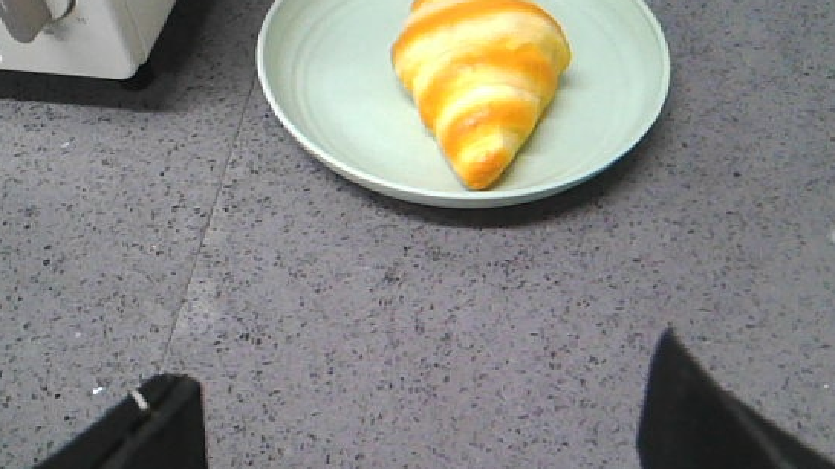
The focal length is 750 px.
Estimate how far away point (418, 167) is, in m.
0.346
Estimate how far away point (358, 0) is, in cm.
41.5
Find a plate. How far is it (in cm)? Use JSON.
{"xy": [328, 32], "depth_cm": 40.1}
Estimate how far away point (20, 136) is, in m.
0.363
